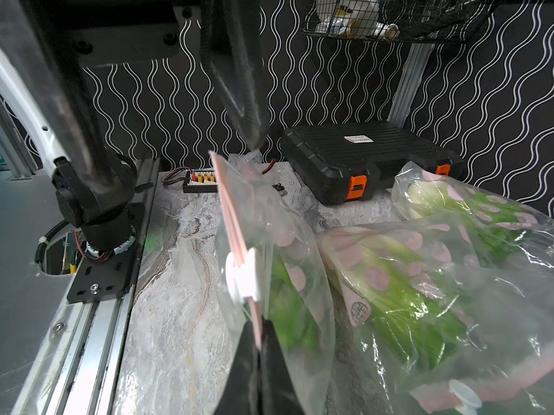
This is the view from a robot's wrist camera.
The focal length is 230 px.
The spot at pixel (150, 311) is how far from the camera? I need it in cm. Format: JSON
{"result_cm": 29.8}

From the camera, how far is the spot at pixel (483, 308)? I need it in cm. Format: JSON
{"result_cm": 23.2}

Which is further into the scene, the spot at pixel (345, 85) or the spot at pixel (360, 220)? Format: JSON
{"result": "spot at pixel (345, 85)"}

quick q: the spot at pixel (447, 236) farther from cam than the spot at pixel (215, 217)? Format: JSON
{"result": false}

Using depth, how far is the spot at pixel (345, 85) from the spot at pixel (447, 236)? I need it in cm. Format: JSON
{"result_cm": 51.2}

